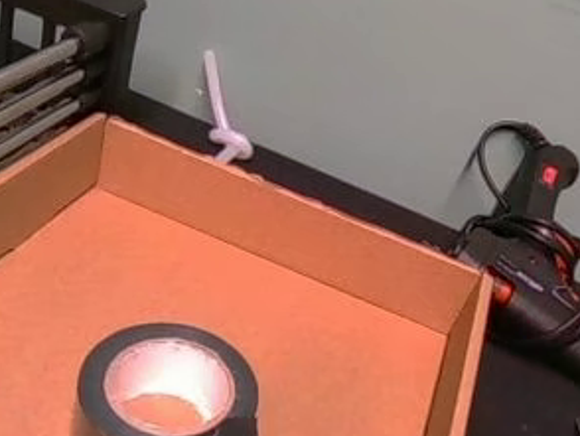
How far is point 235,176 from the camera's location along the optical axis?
1.194 feet

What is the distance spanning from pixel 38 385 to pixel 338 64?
0.785ft

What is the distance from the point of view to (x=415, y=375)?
1.101 ft

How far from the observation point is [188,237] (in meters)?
0.38

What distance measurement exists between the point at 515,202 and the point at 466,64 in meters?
0.08

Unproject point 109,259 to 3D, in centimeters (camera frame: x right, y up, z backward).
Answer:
(-7.7, -1.8, -35.1)

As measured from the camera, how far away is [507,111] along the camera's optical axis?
41.3 centimetres

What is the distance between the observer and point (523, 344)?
35.7cm

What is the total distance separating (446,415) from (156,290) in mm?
135

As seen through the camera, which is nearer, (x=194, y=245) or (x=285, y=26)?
(x=194, y=245)

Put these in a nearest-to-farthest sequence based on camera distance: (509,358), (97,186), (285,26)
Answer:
(509,358) < (97,186) < (285,26)

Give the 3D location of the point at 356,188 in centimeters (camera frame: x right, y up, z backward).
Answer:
(4.0, 1.8, -45.9)

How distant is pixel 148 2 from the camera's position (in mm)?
465

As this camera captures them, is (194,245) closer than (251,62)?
Yes

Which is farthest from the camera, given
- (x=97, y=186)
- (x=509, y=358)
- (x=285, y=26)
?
(x=285, y=26)

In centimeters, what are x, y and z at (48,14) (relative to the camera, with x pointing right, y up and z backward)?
(-10.9, 9.3, -36.8)

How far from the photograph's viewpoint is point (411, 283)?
357 mm

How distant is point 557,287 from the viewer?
357 mm

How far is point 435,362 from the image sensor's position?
13.62 inches

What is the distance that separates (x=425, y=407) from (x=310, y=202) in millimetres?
105

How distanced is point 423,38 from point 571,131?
0.311 feet

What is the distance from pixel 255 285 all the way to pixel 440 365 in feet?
0.30
